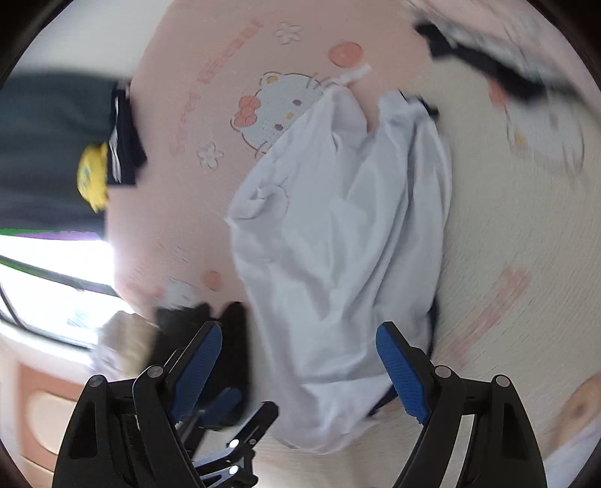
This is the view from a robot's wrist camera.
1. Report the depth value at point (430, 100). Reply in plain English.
Roughly 163 millimeters.
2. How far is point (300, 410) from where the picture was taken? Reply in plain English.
201 millimeters, roughly.
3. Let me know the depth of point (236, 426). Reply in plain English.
335 millimeters from the camera.
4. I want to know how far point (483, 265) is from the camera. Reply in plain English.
Roughly 118 millimeters from the viewpoint.
